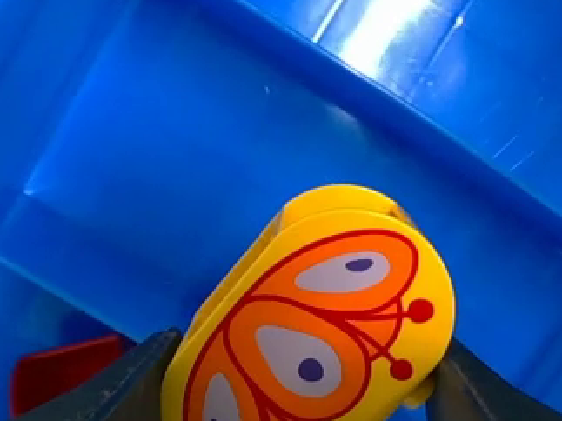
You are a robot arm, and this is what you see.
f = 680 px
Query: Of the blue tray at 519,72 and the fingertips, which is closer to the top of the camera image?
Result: the blue tray at 519,72
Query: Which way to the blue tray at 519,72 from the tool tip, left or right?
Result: right
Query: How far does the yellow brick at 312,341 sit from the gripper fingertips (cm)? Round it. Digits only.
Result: 3
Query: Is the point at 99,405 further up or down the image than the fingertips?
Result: down
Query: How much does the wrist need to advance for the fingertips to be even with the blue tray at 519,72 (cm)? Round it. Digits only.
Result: 11
